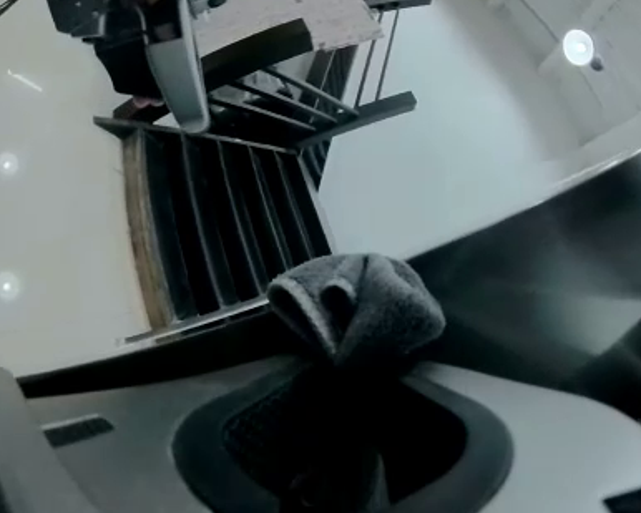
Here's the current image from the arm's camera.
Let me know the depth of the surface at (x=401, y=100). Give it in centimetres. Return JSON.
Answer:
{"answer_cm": 196.0}
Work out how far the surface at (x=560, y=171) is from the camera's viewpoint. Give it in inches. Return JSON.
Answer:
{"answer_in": 103.7}
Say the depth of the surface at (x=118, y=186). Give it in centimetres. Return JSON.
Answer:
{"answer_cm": 116.1}
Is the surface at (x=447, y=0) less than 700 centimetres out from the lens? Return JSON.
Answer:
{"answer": true}
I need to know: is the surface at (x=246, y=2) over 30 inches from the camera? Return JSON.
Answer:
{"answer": true}
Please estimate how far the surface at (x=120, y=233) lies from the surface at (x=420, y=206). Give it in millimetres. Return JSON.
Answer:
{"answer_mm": 3080}
